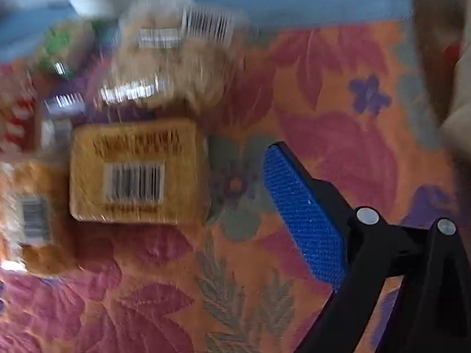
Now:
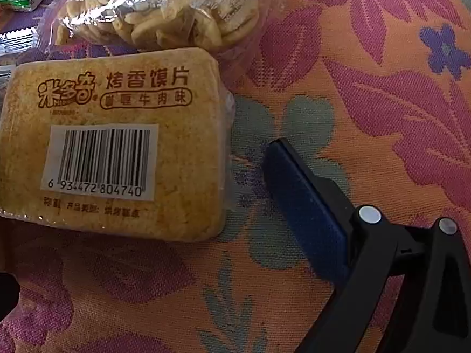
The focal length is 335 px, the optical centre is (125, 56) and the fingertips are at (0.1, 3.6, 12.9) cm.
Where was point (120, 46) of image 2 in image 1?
[140, 112]
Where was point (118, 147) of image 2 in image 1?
[144, 176]
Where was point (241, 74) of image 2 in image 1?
[217, 121]
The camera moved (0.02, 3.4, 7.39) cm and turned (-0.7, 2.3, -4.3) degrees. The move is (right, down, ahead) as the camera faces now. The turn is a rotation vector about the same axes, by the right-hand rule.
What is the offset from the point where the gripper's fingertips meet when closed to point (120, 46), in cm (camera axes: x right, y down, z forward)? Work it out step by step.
In image 1: (140, 112)
Lens distortion: small
Corrected for the turn = (140, 112) rotated by (0.7, -2.3, 4.3) degrees = (122, 108)
Disparity in y = 108 - 46 = 62 px
Pixels from centre = 108 - 56 = 52 px
Depth = (focal length * move down - pixels from centre * move ahead) / disparity = (335 * 3.4 - 52 * 7.39) / 62 = (1139 - 384.28) / 62 = 754.72 / 62 = 12.2 cm
Right of the camera = (x - centre x) * depth / focal length = (120 - 125) * 12.2 / 335 = -0.2 cm
Down from the camera = (y - centre y) * depth / focal length = (46 - 56) * 12.2 / 335 = -0.4 cm
Offset = (right, down, depth) - fingertips = (-0.2, -0.4, 12.2) - (0.1, 3.6, 12.9) = (-0.3, -4.0, -0.7) cm
Between the fingers? no
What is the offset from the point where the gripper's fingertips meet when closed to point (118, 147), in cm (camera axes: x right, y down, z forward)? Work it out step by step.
In image 1: (144, 176)
Lens distortion: too large to triangulate
Depth by eye ~ 8.8 cm
Right of the camera = (x - centre x) * depth / focal length = (118 - 125) * 8.8 / 335 = -0.2 cm
Down from the camera = (y - centre y) * depth / focal length = (147 - 56) * 8.8 / 335 = 2.4 cm
Offset = (right, down, depth) - fingertips = (-0.2, 2.4, 8.8) - (0.1, 3.6, 12.9) = (-0.3, -1.2, -4.1) cm
Between the fingers? no
